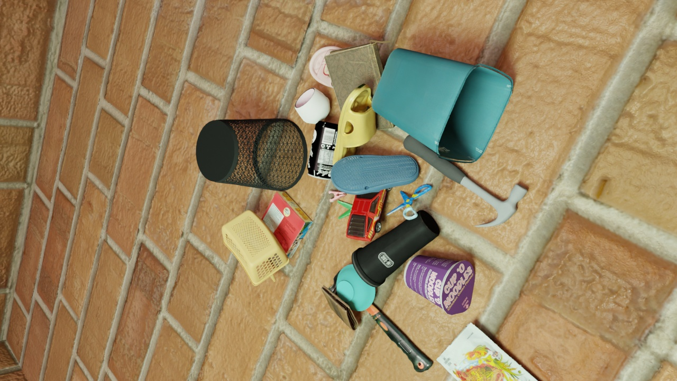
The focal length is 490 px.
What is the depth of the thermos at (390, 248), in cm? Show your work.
Edge pixels: (359, 275), (429, 214)
Real size across the line of sight ≈ 22.4 cm
Size in the image = √((429 - 359)² + (275 - 214)²) = 93 px
Depth = focal length · real size / size in the image = 490 · 22.4 / 93 = 118.0 cm
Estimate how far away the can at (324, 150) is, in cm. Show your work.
Edge pixels: (327, 122), (317, 178)
Real size across the line of sight ≈ 15.2 cm
Size in the image = √((327 - 317)² + (178 - 122)²) = 57 px
Depth = focal length · real size / size in the image = 490 · 15.2 / 57 = 130.7 cm
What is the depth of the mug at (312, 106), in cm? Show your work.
Edge pixels: (325, 95), (302, 119)
Real size across the line of sight ≈ 9.2 cm
Size in the image = √((325 - 302)² + (119 - 95)²) = 33 px
Depth = focal length · real size / size in the image = 490 · 9.2 / 33 = 136.6 cm
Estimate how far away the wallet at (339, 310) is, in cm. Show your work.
Edge pixels: (321, 288), (357, 325)
Real size across the line of sight ≈ 13.2 cm
Size in the image = √((357 - 321)² + (325 - 288)²) = 52 px
Depth = focal length · real size / size in the image = 490 · 13.2 / 52 = 124.4 cm
